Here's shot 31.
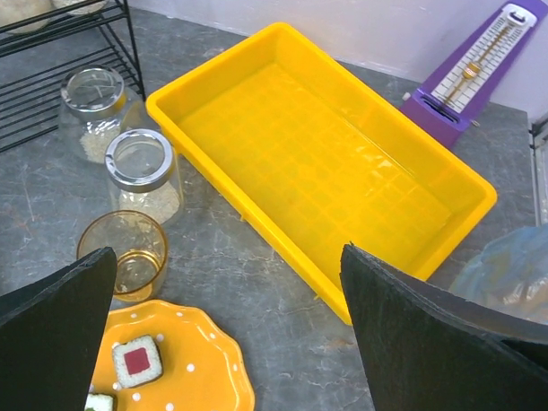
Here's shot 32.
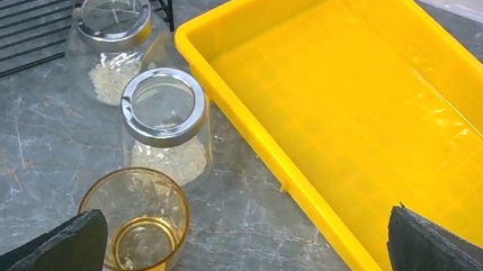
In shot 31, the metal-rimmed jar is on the left.
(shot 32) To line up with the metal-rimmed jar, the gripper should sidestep left.
